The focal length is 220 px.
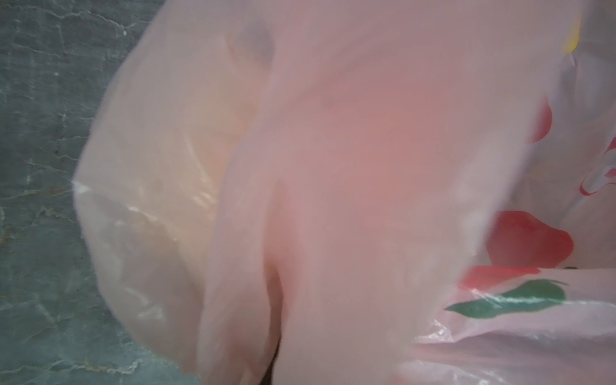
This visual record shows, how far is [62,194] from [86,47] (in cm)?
7.0

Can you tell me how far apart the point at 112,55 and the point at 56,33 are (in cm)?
2.5

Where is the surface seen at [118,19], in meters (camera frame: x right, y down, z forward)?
(-0.101, -0.081, 0.114)

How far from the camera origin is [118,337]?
0.10 metres

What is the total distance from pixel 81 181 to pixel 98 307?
2.28 inches

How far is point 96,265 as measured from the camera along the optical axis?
105 millimetres

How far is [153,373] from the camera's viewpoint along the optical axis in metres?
0.11

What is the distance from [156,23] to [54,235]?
11.3 cm

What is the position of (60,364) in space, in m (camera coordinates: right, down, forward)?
(-0.114, 0.078, 0.099)

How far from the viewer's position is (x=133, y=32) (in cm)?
11.5

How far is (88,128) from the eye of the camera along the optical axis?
108 mm

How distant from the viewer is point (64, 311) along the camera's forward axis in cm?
10.1

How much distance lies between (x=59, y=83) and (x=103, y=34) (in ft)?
0.10

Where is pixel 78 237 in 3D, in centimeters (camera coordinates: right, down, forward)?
(-11.1, 2.5, 10.4)

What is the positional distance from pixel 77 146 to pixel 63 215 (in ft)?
0.10

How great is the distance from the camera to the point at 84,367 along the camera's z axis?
0.10 metres

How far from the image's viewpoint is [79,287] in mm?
103

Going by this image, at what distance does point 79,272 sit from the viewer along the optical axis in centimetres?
10.4
